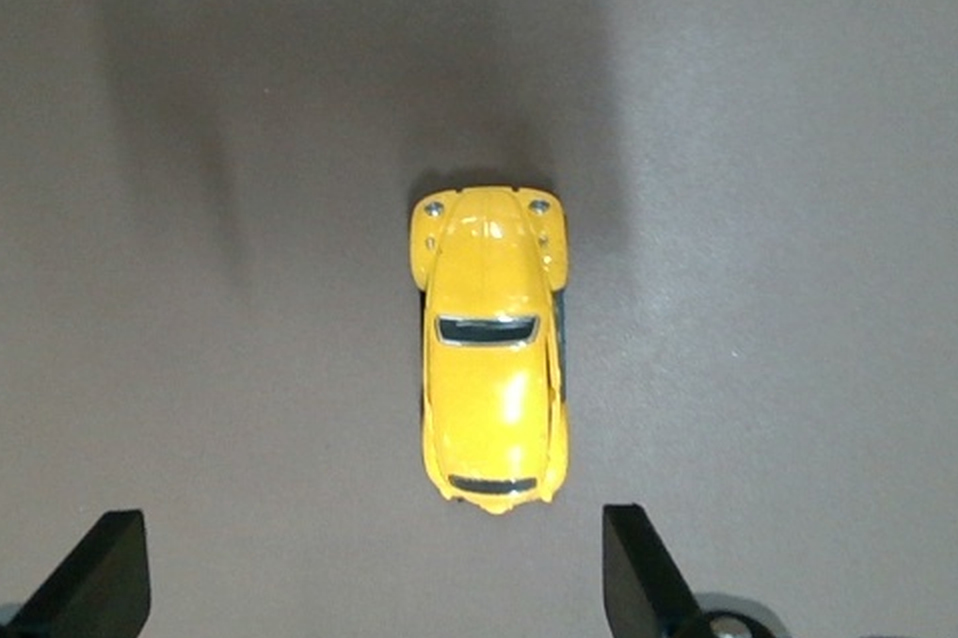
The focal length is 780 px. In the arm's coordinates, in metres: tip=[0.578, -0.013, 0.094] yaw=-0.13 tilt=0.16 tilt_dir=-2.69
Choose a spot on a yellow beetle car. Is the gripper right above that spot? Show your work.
Yellow beetle car: at (489, 247)
Going straight down, the gripper lands at: (416, 404)
Error right in the picture ≈ 0.021 m
Error up in the picture ≈ 0.048 m
Picture right, in the arm's axes = (cos(yaw), sin(yaw)) = (cos(-0.13), sin(-0.13)) = (0.992, -0.130)
Picture up, in the arm's axes = (-sin(yaw), cos(yaw)) = (0.130, 0.992)
Move = error right · picture right + error up · picture up = 0.021 · (0.992, -0.130) + 0.048 · (0.130, 0.992) = (0.027, 0.045) m
Target = tip + move = (0.578, -0.013) + (0.027, 0.045) = (0.605, 0.032) m
Distance to move = √(0.027² + 0.045²) = 0.052 m
Lined up (within 0.02 m)? 0.052 ≥ 0.02, so no
